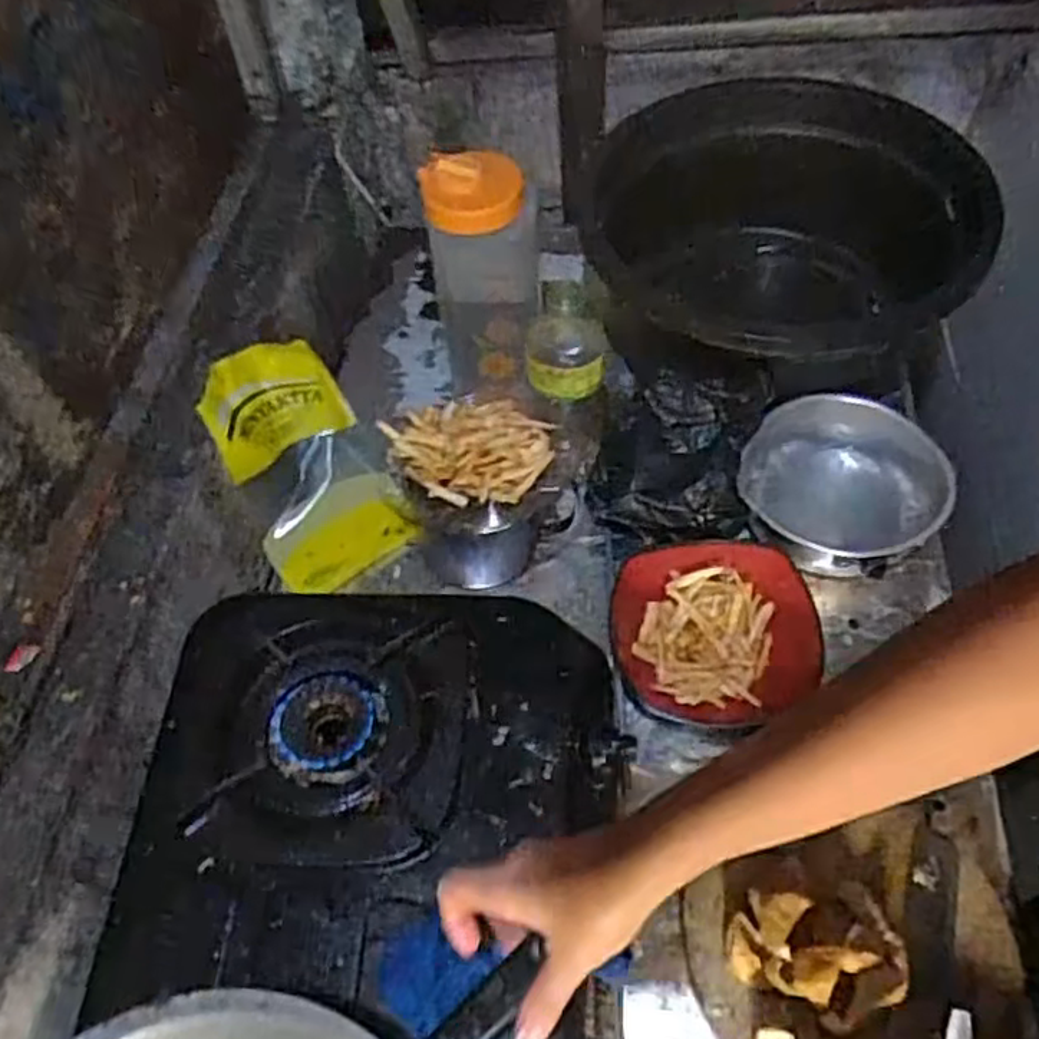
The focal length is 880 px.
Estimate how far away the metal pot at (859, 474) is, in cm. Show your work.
Endpoints: (736, 485), (957, 485)
Actual size ≈ 22.3 cm
Size in the image = 957 − 736 = 221 px
Depth = focal length × actual size / size in the image = 880 × 22.3 / 221 = 88.8 cm
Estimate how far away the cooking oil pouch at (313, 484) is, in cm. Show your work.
Endpoints: (241, 349), (357, 580)
Actual size ≈ 26.7 cm
Size in the image = √((357 − 241)² + (580 − 349)²) = 258 px
Depth = focal length × actual size / size in the image = 880 × 26.7 / 258 = 91.1 cm
